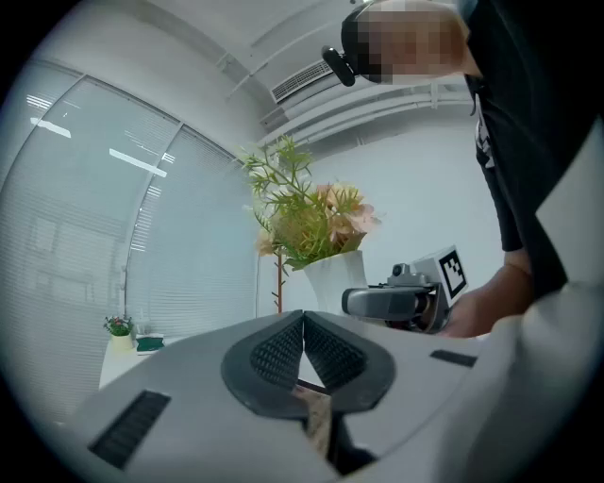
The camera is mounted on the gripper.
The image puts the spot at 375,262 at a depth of 115 centimeters.
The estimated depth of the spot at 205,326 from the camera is 88 centimeters.
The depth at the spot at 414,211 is 106 centimeters.
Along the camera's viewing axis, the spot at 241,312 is 117 centimeters out.
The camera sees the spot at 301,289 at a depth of 132 centimeters.
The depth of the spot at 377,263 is 114 centimeters.
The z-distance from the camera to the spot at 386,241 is 114 centimeters.
